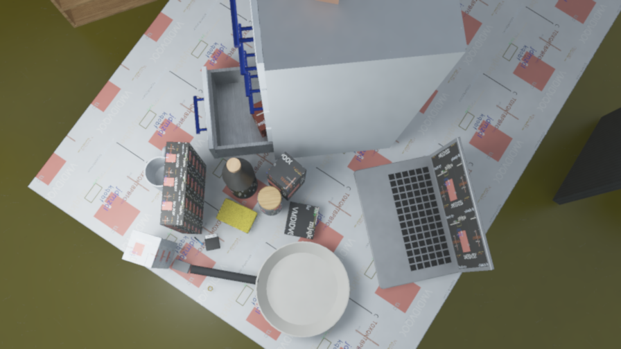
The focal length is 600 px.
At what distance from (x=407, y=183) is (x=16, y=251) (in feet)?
4.970

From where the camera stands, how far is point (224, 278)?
59.78 inches

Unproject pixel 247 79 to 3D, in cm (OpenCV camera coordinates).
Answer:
(-13.5, -20.4, 128.7)

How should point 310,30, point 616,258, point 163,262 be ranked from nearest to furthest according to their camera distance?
point 310,30
point 163,262
point 616,258

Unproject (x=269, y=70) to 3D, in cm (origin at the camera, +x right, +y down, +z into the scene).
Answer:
(-6.3, -16.0, 92.3)

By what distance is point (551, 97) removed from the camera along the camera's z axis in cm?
168.8

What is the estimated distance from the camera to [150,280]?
2.246m

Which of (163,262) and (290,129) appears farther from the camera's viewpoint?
(163,262)

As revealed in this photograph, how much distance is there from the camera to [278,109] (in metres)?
1.141

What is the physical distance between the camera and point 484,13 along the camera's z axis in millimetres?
1723

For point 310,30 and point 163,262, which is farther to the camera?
point 163,262

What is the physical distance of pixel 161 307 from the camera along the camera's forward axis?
2.231 m

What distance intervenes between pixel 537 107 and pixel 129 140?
44.41 inches

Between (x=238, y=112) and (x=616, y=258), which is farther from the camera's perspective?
(x=616, y=258)

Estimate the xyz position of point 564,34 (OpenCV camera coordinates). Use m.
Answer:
(0.726, -0.399, 1.721)

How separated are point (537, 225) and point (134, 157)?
5.076ft

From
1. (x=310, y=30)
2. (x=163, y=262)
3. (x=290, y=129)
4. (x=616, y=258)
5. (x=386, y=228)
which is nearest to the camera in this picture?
(x=310, y=30)

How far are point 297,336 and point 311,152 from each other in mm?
473

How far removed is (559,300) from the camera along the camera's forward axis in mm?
2288

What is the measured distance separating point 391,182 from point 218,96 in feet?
1.714

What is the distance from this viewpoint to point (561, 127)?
2.402 m

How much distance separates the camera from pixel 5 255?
88.26 inches

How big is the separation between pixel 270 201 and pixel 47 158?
49.02 inches
